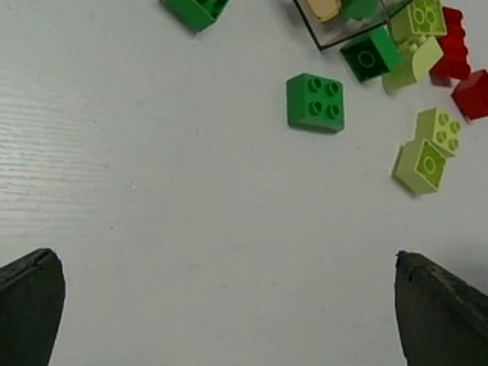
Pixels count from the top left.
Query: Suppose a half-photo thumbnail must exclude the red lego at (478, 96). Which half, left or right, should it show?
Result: Left.
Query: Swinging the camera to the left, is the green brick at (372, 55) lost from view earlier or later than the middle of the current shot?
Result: Earlier.
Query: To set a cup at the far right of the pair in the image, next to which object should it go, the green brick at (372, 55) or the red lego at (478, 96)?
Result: The red lego.
